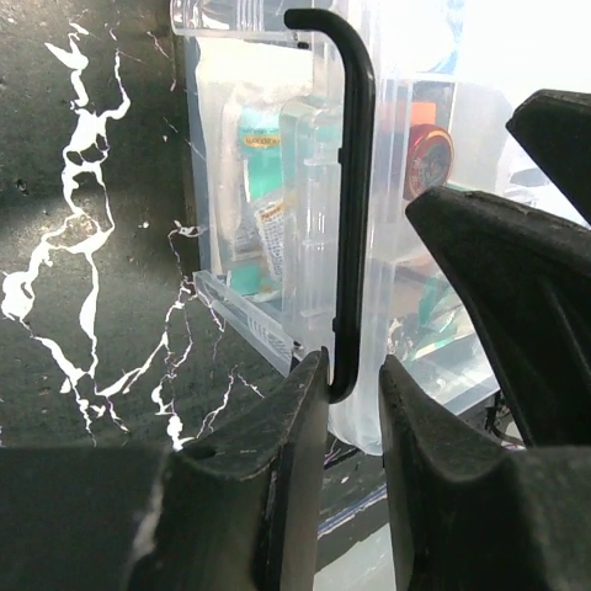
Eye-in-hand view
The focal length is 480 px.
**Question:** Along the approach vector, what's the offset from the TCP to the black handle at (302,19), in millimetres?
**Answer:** 34 millimetres

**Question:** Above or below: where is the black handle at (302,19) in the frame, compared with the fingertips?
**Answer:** above

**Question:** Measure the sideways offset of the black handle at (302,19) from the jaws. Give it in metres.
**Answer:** left 0.01 metres

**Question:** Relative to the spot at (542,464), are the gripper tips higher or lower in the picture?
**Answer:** higher

